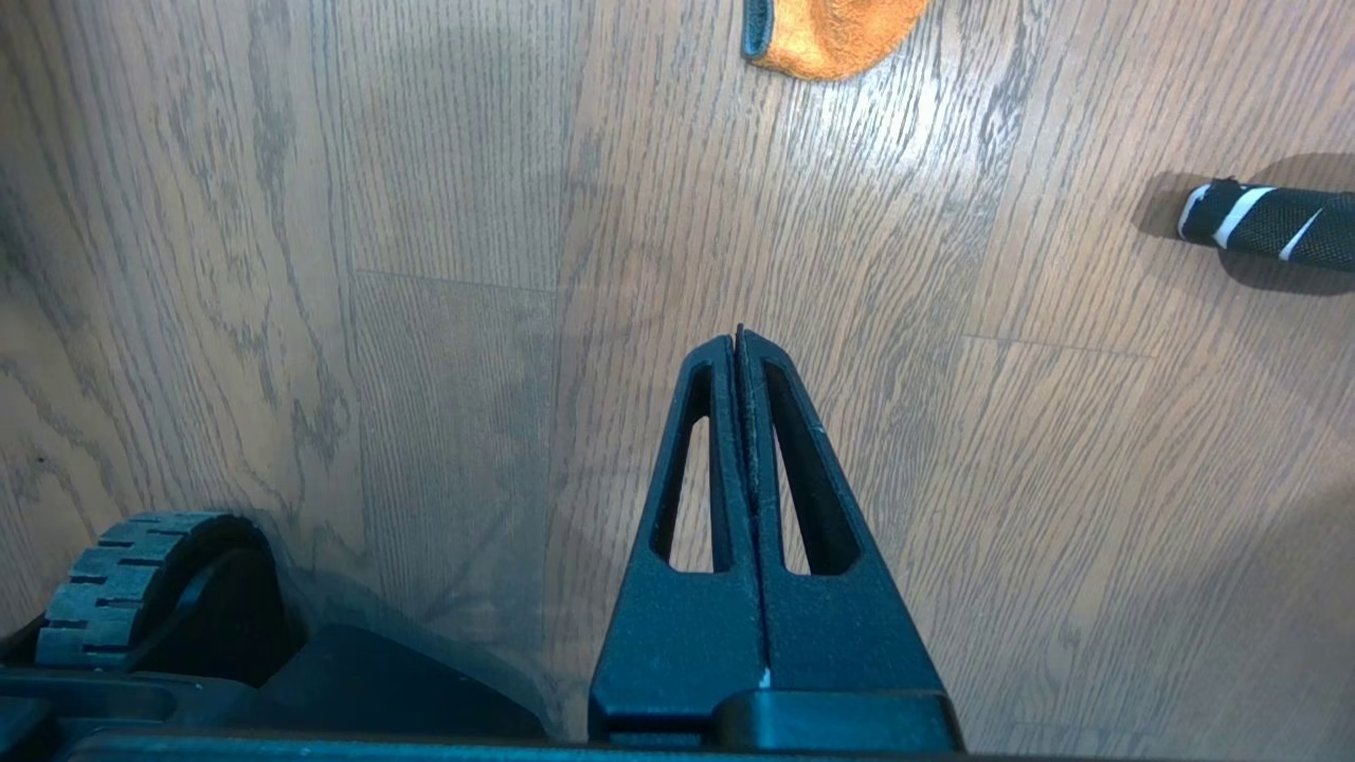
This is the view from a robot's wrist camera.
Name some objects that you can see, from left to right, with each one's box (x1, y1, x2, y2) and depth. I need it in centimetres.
black wheel: [35, 512, 267, 668], 38.1 cm
black fabric roll: [1178, 179, 1355, 272], 30.7 cm

